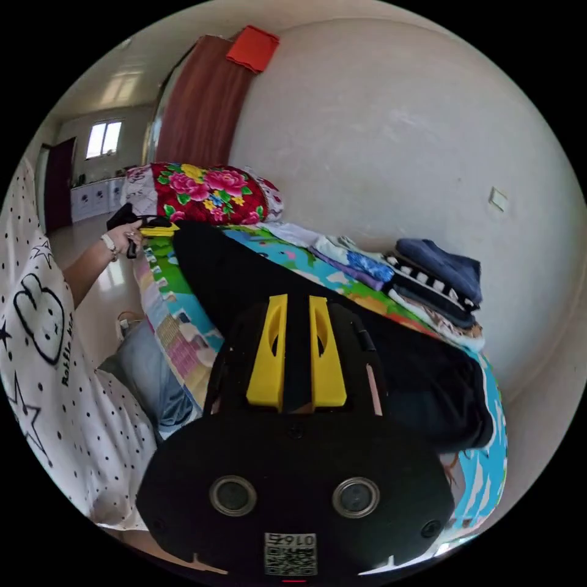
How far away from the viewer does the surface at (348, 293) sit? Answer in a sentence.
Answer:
Seen from the camera, the surface at (348, 293) lies at a depth of 0.77 meters.
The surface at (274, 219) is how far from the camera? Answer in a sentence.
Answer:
Judging by eye, the surface at (274, 219) is 1.48 meters from the camera.
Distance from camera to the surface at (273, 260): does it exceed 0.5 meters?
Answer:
yep
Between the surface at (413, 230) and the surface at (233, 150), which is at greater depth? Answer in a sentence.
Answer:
In terms of distance to the camera, between the surface at (413, 230) and the surface at (233, 150) the larger belongs to the surface at (233, 150).
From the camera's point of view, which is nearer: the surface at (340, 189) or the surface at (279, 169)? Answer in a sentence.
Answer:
Of the surface at (340, 189) and the surface at (279, 169), the one in front from the camera's view is the surface at (340, 189).
